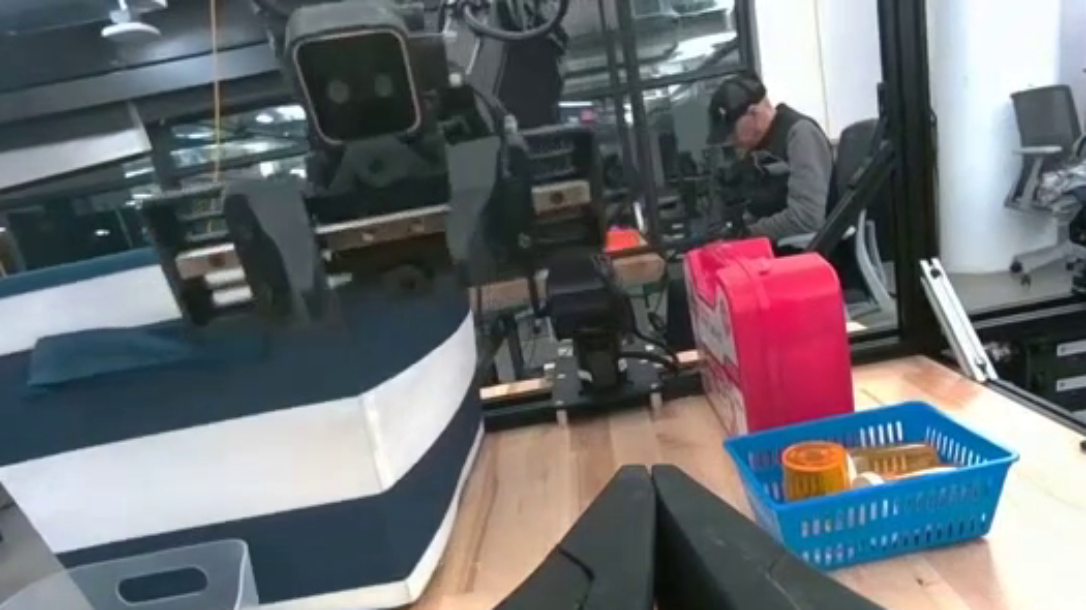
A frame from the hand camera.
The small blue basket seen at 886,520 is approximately 16 cm in width.
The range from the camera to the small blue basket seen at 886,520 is 40 cm.
